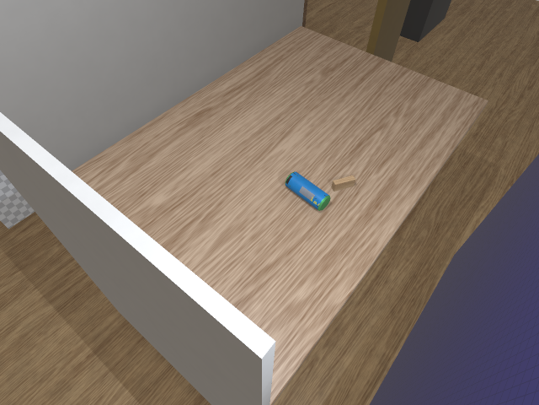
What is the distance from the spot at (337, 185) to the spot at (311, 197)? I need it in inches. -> 4.0
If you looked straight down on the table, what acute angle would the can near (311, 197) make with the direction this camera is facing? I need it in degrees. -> 46
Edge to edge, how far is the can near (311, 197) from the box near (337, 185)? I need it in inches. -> 1.8
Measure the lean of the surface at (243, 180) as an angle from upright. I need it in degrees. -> 90
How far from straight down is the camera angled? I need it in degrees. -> 38
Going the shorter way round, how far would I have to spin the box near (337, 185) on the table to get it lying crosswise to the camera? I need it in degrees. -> 20
